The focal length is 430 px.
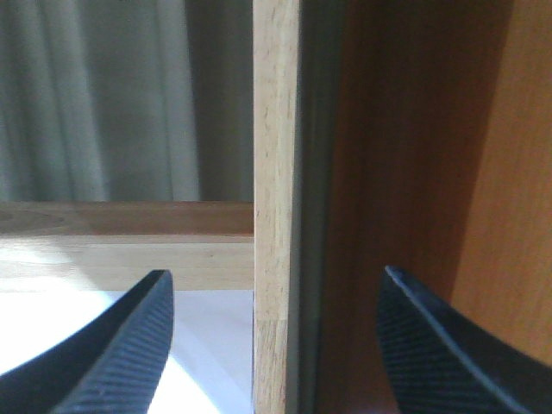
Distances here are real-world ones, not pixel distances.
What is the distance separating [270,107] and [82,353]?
0.300ft

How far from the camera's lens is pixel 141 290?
0.346 feet

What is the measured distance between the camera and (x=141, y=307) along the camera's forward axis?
0.097 m

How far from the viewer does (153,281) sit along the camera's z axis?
4.33 inches

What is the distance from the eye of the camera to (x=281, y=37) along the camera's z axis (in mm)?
137

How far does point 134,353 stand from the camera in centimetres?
9.1

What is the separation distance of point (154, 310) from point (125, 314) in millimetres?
14

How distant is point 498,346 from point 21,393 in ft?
0.265

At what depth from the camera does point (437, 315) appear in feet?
0.299

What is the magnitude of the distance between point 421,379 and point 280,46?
0.336ft

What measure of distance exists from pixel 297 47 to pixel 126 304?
0.282 feet

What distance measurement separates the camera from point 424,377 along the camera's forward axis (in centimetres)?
8.9

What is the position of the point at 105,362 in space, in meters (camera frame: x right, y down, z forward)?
(-0.030, 0.030, 0.077)

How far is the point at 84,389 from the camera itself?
0.226ft

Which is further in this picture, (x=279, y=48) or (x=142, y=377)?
(x=279, y=48)

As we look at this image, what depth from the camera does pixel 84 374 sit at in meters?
0.071

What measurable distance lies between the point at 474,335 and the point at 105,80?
57.6 centimetres

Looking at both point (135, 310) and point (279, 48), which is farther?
point (279, 48)

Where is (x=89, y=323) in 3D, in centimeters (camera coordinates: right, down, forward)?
(-3.9, 2.8, 9.1)

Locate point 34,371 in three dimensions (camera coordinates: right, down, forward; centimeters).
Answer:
(-4.0, 3.0, 7.2)
